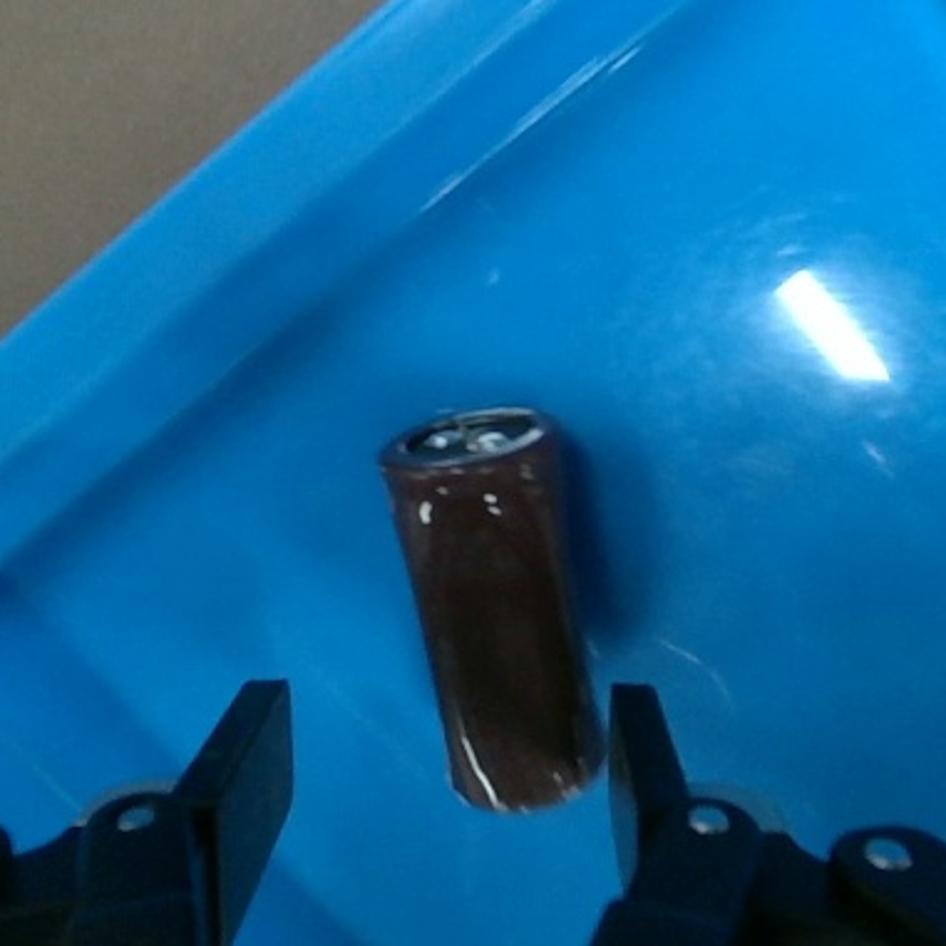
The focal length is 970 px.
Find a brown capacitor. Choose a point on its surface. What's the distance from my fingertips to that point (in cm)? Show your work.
Where the fingertips would meet: pixel (446, 766), depth ≈ 16.4 cm
Brown capacitor: pixel (495, 607), depth ≈ 14.5 cm
Forward = object depth - fingertip depth = 14.5 - 16.4 = -1.9 cm
Right of the fingertips ≈ 0.9 cm
Down from the fingertips ≈ -3.1 cm
Total distance = √(forward² + right² + down²) = √((-1.9)² + 0.9² + (-3.1)²) = 3.7 cm
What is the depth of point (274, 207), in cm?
13.0
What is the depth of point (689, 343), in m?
0.16
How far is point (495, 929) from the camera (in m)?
0.20
